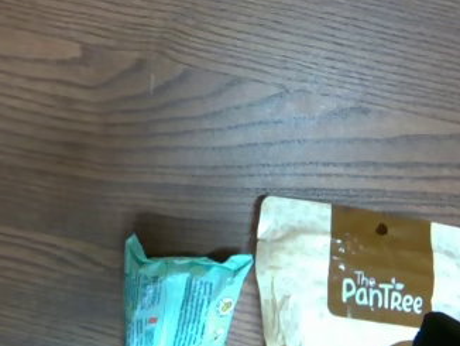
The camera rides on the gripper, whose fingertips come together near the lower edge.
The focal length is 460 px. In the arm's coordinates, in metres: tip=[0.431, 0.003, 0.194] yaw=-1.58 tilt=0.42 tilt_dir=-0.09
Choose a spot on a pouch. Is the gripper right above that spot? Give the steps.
Pouch: pixel (361, 304)
Where the gripper would land: (181, 211)
Offset right in the picture ~ 0.106 m
Offset up in the picture ~ -0.051 m
Picture right, in the arm's axes = (cos(yaw), sin(yaw)) = (cos(-1.58), sin(-1.58)) = (-0.009, -1.000)
Picture up, in the arm's axes = (-sin(yaw), cos(yaw)) = (1.000, -0.009)
Move = offset right * picture right + offset up * picture up = 0.106 * (-0.009, -1.000) + (-0.051) * (1.000, -0.009) = (-0.052, -0.106) m
Target = tip + move = (0.431, 0.003) + (-0.052, -0.106) = (0.379, -0.103) m
Distance to move = sqrt((-0.052)**2 + (-0.106)**2) = 0.118 m
Lined up (within 0.02 m)? 0.118 >= 0.02, so no
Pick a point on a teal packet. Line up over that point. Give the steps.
Teal packet: pixel (171, 331)
Where the gripper would land: (181, 211)
Offset right in the picture ~ -0.006 m
Offset up in the picture ~ -0.069 m
Picture right, in the arm's axes = (cos(yaw), sin(yaw)) = (cos(-1.58), sin(-1.58)) = (-0.009, -1.000)
Picture up, in the arm's axes = (-sin(yaw), cos(yaw)) = (1.000, -0.009)
Move = offset right * picture right + offset up * picture up = -0.006 * (-0.009, -1.000) + (-0.069) * (1.000, -0.009) = (-0.069, 0.007) m
Target = tip + move = (0.431, 0.003) + (-0.069, 0.007) = (0.362, 0.010) m
Distance to move = sqrt((-0.069)**2 + 0.007**2) = 0.069 m
Lined up already (within 0.02 m)? 0.069 >= 0.02, so no
